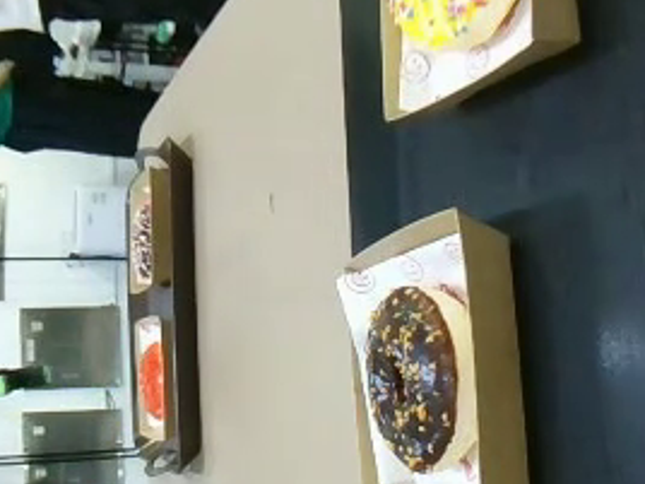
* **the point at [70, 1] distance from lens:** 2410 mm
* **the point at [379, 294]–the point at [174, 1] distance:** 2283 mm
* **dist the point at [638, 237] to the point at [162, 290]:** 758 mm
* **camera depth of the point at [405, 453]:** 433 mm
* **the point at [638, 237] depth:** 328 mm
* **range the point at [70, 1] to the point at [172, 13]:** 319 mm
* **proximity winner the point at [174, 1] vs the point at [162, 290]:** The point at [162, 290]
